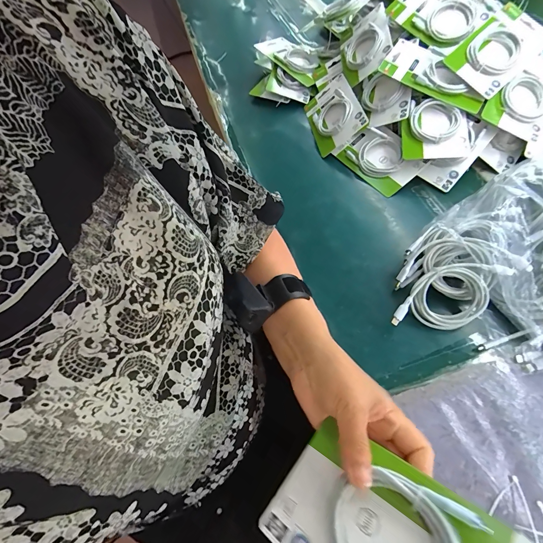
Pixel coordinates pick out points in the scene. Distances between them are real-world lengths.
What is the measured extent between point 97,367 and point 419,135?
564 millimetres

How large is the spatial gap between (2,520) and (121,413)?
6.6cm

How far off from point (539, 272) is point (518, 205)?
0.297 ft

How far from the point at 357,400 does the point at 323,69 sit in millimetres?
705

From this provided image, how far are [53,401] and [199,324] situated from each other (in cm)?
9.7

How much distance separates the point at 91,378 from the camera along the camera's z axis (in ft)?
0.601

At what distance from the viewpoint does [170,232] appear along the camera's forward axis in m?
0.207

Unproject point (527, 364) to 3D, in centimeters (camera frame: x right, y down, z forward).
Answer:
(30.5, 11.1, 35.0)

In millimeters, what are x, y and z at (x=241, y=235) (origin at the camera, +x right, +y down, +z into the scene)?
(-34, -41, 337)

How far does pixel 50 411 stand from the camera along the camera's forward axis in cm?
16.4

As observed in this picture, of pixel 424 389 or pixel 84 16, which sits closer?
pixel 84 16

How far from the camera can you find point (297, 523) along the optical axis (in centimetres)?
21.6

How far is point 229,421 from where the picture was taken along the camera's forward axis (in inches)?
11.85

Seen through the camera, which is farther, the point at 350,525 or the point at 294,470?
the point at 294,470

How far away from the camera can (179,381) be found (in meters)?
0.221

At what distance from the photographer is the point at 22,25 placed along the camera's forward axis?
0.149m

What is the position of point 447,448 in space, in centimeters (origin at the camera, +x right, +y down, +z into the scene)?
(18.9, 18.9, 31.5)

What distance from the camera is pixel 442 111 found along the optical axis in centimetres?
50.8

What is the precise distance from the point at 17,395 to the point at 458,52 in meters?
0.743

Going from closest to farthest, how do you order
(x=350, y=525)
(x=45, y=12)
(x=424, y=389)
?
1. (x=45, y=12)
2. (x=350, y=525)
3. (x=424, y=389)

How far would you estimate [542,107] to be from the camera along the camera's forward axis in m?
0.489

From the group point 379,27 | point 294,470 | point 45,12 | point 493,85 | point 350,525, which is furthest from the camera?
point 379,27

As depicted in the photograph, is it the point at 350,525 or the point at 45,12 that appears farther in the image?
the point at 350,525
